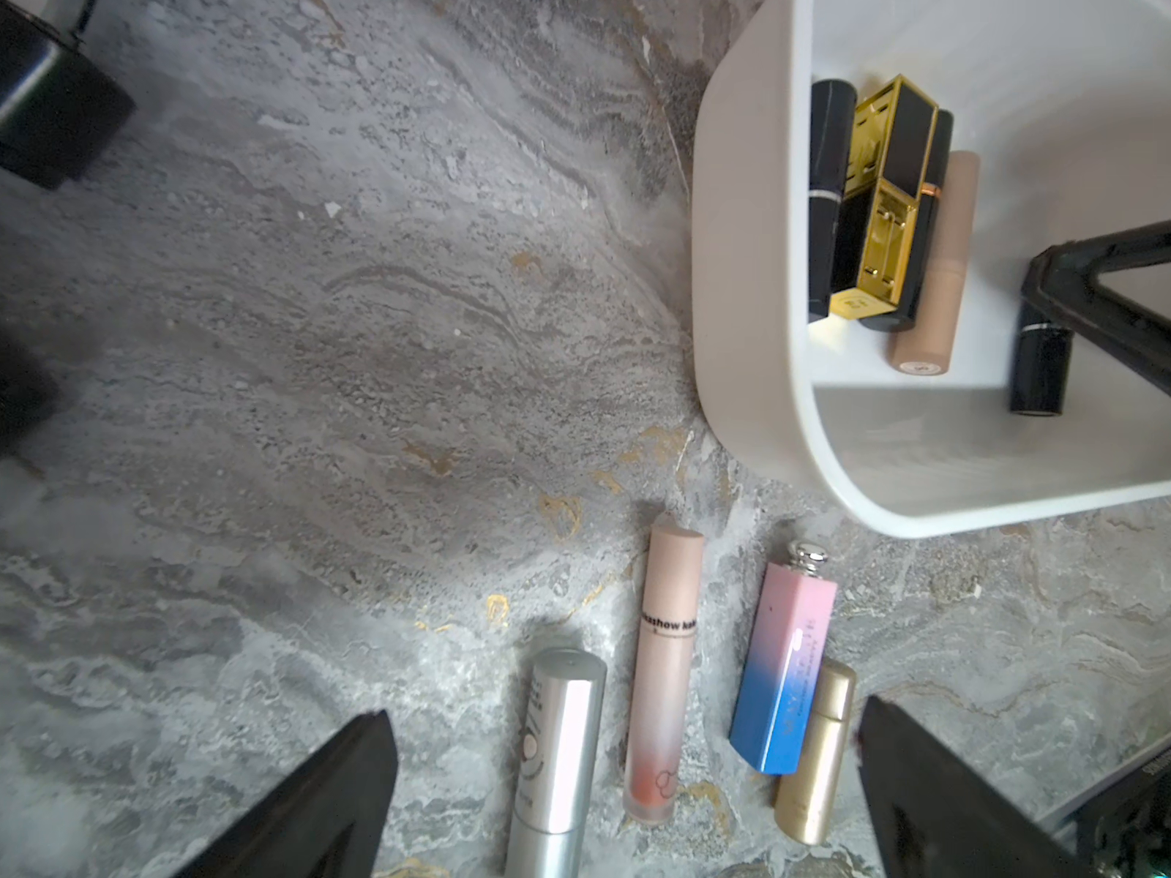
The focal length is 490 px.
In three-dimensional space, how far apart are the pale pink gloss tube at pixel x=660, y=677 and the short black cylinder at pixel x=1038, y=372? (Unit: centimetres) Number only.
22.7
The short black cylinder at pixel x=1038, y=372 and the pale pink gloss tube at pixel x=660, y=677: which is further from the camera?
short black cylinder
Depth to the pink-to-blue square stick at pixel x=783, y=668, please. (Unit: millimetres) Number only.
180
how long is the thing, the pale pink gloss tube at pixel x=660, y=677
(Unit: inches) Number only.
3.7
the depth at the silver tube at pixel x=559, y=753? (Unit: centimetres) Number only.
14.2
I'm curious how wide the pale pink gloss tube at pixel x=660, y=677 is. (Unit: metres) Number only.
0.018
